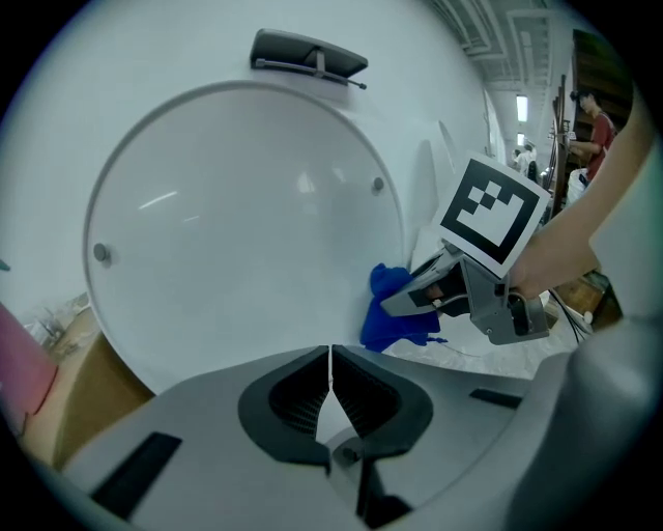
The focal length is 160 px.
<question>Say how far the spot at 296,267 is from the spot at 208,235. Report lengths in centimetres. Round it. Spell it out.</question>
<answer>Nine centimetres.</answer>
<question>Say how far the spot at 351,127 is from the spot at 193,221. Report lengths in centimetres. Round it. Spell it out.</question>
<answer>Eighteen centimetres.</answer>
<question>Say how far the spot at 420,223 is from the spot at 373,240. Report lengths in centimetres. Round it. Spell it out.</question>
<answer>Sixty-five centimetres.</answer>
